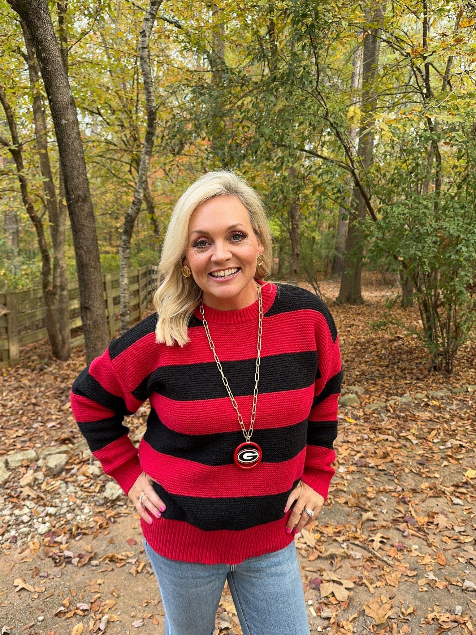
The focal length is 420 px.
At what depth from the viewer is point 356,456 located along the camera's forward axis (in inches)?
168

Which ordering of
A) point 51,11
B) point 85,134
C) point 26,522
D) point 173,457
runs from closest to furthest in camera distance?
1. point 173,457
2. point 26,522
3. point 51,11
4. point 85,134

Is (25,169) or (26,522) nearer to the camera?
(26,522)

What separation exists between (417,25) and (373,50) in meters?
0.90

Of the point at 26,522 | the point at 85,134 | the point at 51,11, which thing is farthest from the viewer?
the point at 85,134

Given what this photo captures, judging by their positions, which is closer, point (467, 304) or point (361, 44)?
point (467, 304)

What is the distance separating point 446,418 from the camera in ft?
16.0

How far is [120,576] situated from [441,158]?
5920 mm

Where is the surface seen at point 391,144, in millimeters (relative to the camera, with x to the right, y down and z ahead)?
(1821, -2054, 5080)

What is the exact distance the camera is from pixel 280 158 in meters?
5.27

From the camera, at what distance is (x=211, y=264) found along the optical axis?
1.47m

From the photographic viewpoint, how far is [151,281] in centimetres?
1425

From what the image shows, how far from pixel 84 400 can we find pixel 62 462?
3.03m

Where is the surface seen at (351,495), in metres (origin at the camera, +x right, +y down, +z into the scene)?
(0.99, 1.56, 3.69)

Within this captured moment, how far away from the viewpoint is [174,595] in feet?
4.98

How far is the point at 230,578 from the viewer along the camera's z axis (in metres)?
1.60

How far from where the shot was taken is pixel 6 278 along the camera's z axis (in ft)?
26.0

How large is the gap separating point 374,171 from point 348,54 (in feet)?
12.9

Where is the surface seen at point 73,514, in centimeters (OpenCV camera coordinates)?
(-140, 168, 359)

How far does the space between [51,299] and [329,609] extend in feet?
21.2

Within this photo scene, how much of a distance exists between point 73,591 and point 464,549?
9.11 feet

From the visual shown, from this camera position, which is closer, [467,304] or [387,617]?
[387,617]

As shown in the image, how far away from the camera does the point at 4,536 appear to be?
3368 millimetres
